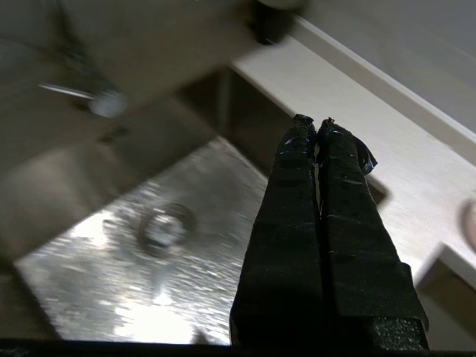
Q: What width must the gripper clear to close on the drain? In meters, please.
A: 0.111 m
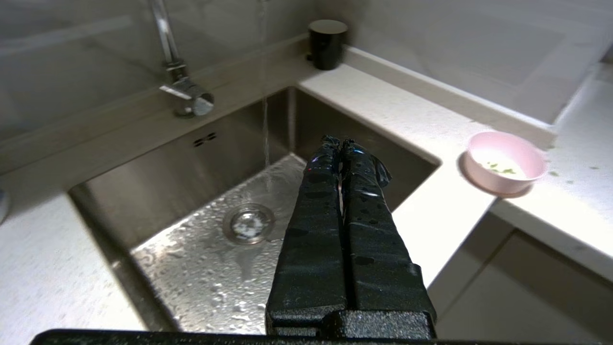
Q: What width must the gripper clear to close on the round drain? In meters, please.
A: 0.112 m
